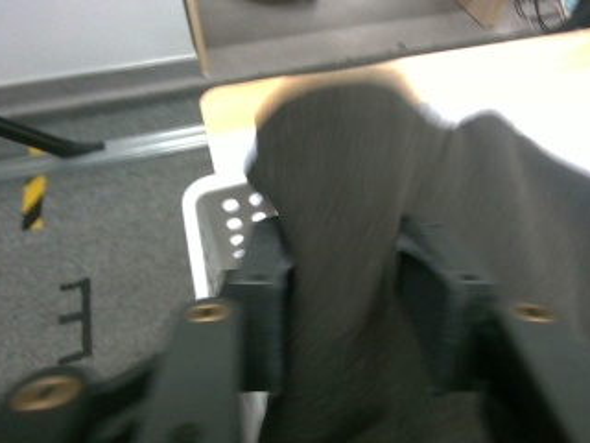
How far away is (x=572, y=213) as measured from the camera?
166mm

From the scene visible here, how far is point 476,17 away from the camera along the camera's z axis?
1654mm

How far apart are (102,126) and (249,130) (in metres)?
1.121

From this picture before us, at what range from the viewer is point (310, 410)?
0.306 ft

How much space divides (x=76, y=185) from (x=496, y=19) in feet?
5.554

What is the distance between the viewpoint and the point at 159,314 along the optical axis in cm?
95.7

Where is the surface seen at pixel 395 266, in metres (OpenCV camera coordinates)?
(0.025, 0.011, 0.100)

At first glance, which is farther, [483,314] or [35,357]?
[35,357]

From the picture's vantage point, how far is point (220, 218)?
22.9cm

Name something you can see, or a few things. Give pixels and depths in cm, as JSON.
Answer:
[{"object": "garment", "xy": [353, 268], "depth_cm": 10.1}]

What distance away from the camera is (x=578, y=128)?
36.4 cm

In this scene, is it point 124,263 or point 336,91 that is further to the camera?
point 124,263

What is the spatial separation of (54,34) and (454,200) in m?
1.429

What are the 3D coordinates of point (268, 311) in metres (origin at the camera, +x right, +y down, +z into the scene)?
(-0.005, 0.017, 0.077)

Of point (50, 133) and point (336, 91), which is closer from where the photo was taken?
point (336, 91)

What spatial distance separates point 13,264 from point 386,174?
47.06 inches

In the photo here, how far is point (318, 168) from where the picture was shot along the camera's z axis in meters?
0.111

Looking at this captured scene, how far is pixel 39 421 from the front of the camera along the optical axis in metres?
0.052
